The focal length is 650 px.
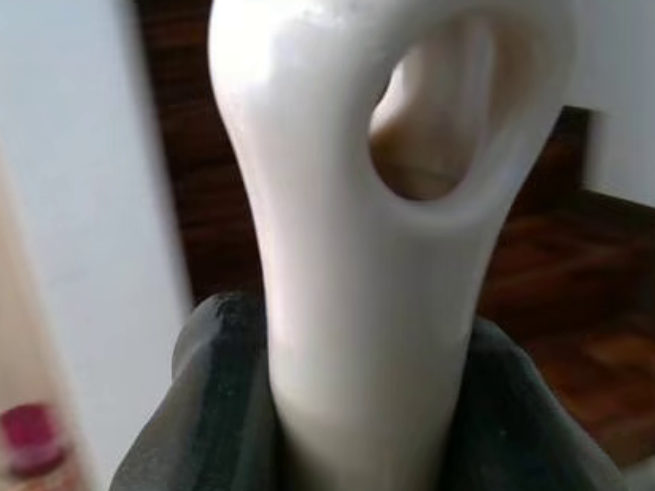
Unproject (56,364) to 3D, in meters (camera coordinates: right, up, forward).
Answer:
(-0.292, -0.128, 0.675)

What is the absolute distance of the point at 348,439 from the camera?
0.063 metres

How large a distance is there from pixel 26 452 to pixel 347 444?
99.7 cm

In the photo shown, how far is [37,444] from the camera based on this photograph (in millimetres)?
917

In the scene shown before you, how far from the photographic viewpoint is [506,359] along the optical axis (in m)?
0.072

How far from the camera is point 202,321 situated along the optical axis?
0.074 m

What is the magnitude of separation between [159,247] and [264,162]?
0.642 meters

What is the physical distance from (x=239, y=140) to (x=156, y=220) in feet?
2.074

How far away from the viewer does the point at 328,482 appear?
67mm

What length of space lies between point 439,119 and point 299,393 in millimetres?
29

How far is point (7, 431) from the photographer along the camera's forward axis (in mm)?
908

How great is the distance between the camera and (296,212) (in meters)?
0.056

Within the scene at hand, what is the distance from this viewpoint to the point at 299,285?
5.9 cm

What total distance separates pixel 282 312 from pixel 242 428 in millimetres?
12

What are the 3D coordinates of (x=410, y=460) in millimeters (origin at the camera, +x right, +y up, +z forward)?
(9, -22, 66)

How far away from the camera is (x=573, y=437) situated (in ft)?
0.213

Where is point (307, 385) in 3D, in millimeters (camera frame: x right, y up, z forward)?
(-2, -14, 62)
